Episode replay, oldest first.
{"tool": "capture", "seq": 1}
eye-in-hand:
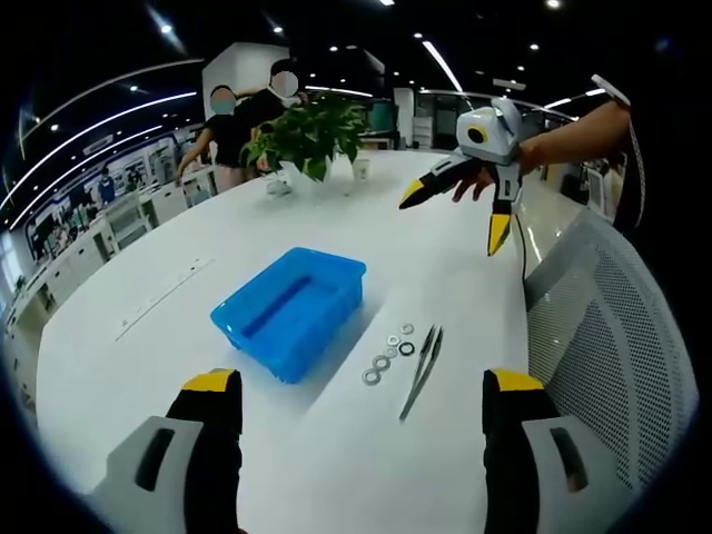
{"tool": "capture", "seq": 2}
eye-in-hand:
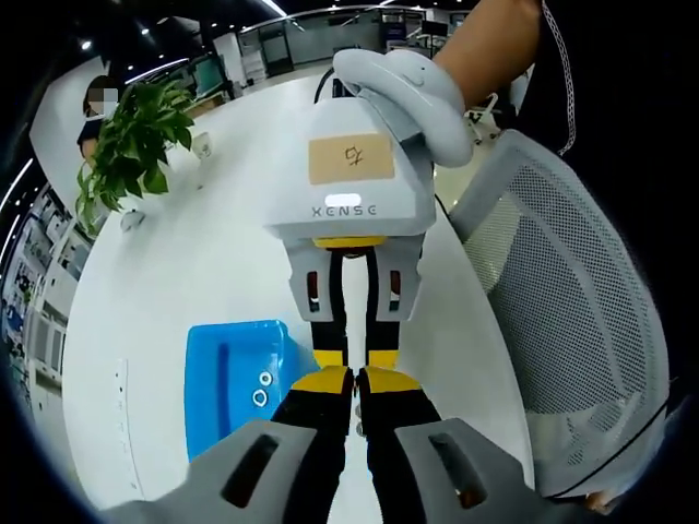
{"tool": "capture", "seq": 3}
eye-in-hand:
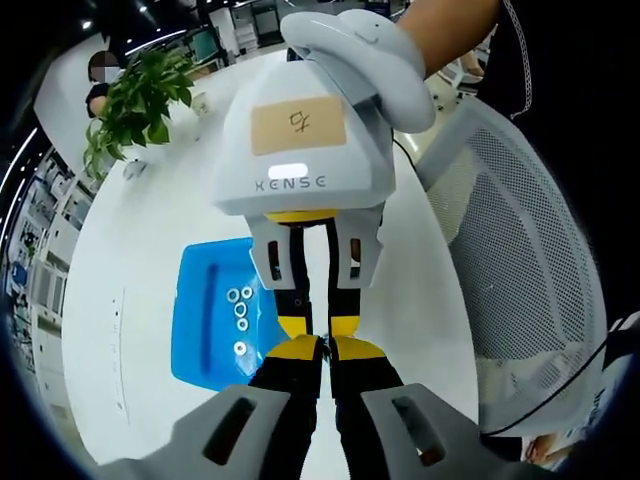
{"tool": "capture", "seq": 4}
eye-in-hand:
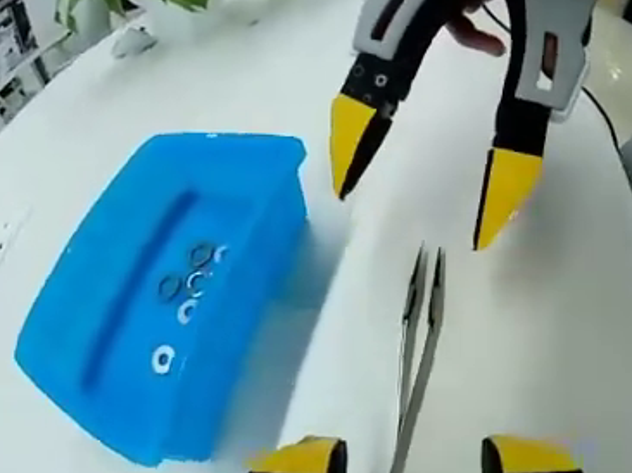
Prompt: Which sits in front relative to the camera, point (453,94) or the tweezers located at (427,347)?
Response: tweezers located at (427,347)

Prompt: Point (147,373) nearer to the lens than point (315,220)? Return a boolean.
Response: true

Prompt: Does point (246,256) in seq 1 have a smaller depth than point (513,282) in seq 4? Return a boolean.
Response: false

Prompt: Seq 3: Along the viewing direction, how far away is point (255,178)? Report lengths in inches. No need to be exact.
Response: 2

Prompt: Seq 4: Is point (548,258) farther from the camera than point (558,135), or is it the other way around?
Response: point (558,135)

